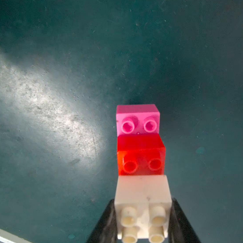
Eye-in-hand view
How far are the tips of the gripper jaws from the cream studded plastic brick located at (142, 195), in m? 0.014
